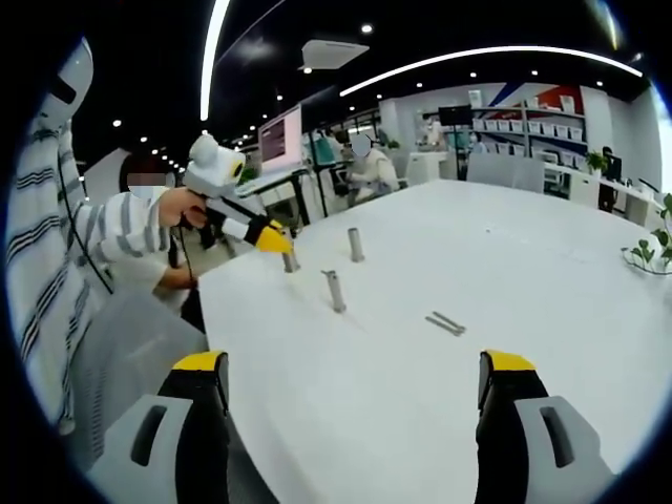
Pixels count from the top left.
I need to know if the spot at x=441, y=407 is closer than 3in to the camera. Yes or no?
no
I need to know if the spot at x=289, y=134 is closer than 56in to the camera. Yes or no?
yes
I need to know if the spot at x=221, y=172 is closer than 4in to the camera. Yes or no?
no
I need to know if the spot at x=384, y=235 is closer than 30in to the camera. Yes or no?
yes
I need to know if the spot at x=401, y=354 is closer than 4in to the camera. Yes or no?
no
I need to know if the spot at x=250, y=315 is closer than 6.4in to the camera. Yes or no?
no
